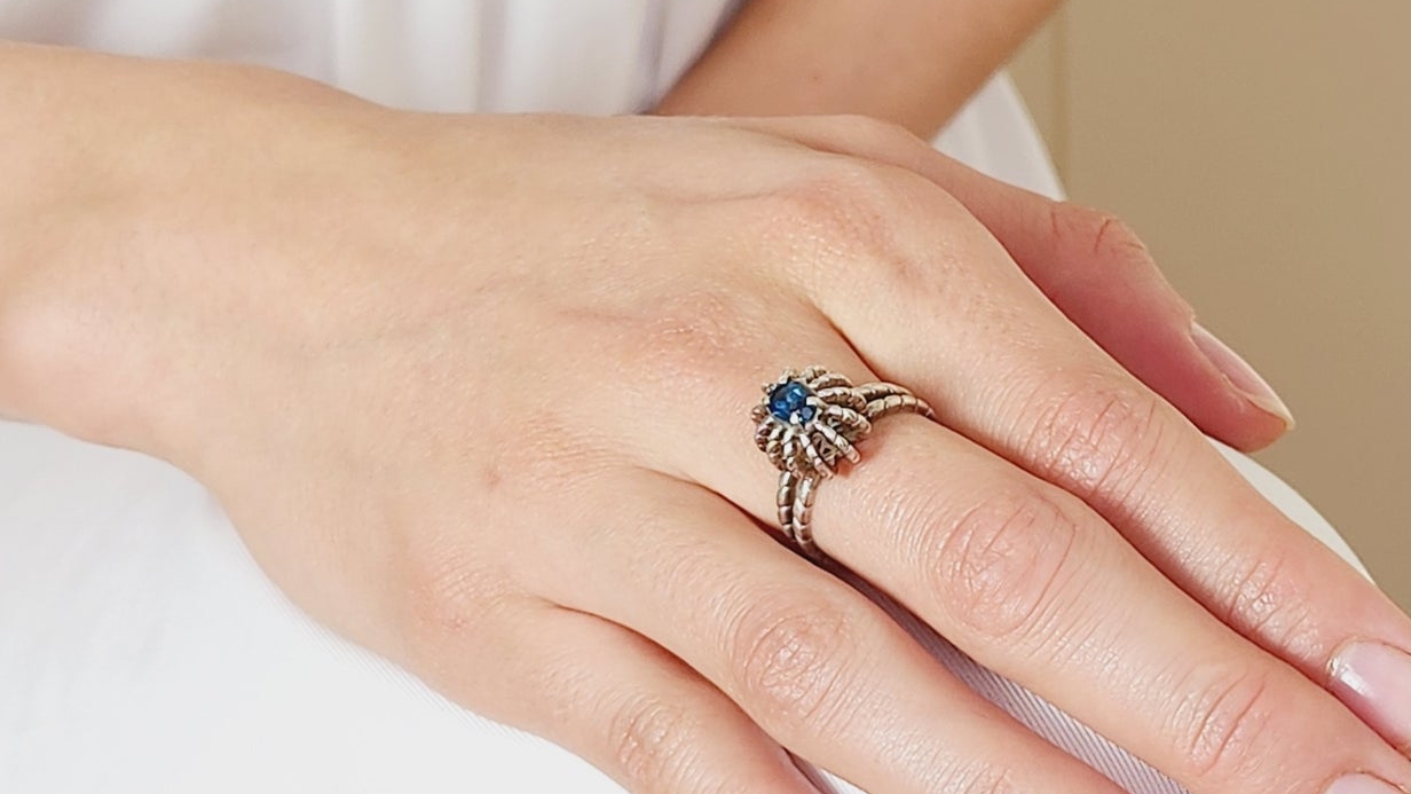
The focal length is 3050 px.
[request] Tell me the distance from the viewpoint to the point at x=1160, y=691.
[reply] 34.0 cm
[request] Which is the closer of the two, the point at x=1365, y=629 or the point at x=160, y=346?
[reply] the point at x=1365, y=629
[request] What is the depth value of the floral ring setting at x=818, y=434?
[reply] 34.9 cm
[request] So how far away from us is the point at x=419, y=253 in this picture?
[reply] 38.6 cm
